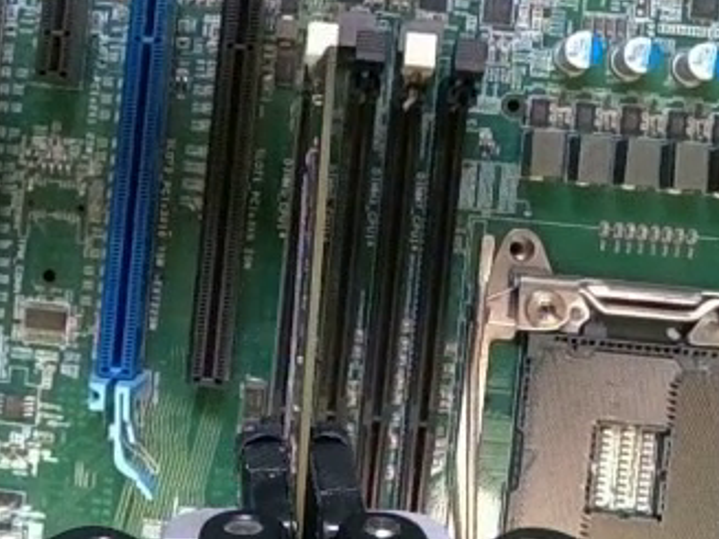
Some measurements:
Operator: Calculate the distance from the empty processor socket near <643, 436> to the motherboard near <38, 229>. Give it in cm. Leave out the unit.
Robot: 14.6
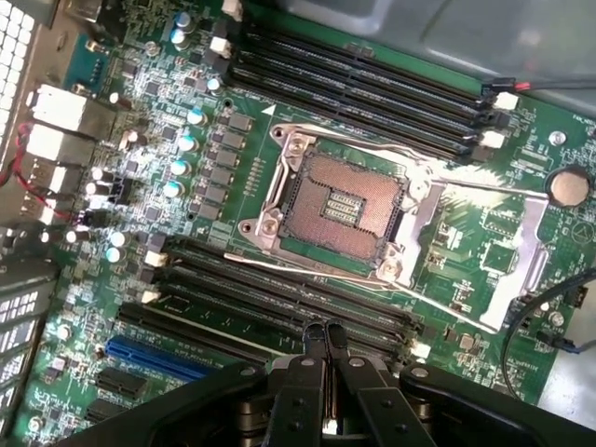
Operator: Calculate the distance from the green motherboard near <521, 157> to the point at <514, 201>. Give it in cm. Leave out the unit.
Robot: 2.5
